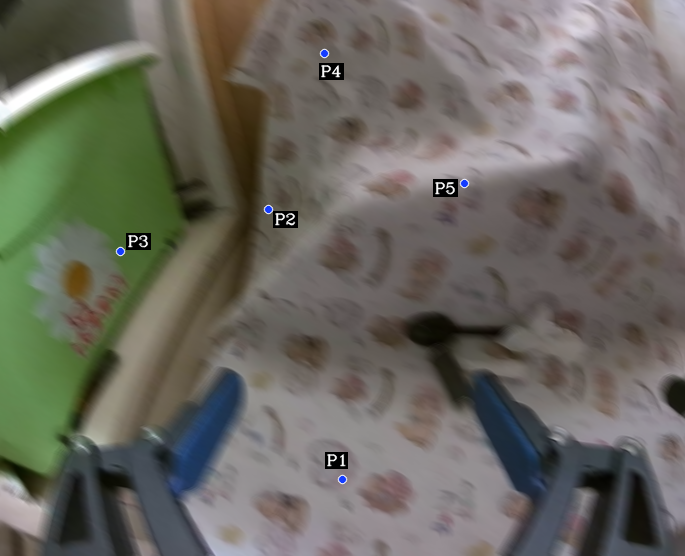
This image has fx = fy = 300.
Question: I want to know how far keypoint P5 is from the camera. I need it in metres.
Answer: Approx. 0.155 meters

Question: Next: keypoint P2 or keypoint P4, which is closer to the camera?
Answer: Keypoint P4

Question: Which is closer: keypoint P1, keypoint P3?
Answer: Keypoint P1

